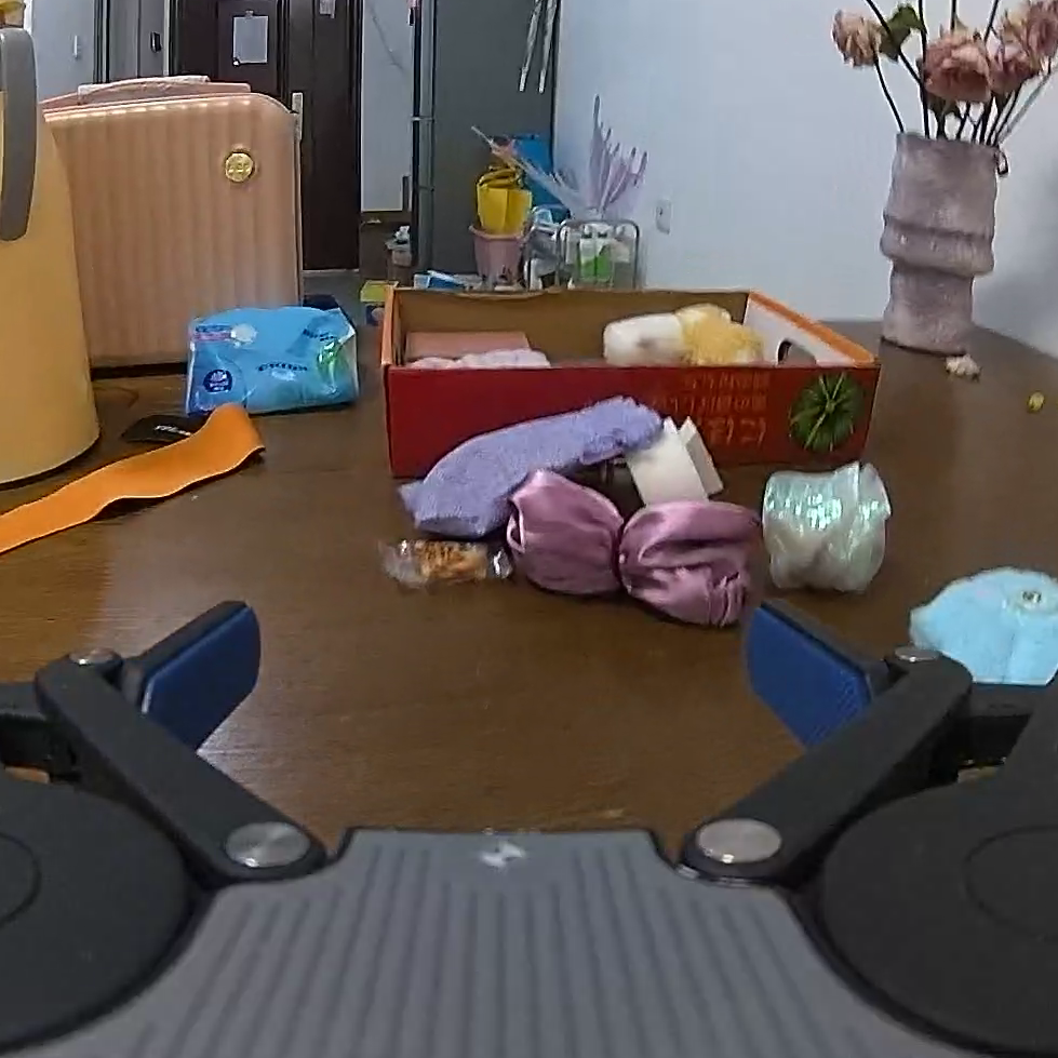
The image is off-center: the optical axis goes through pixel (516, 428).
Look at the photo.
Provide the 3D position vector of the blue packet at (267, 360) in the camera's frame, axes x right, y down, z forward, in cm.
(-17.5, -3.8, 57.2)
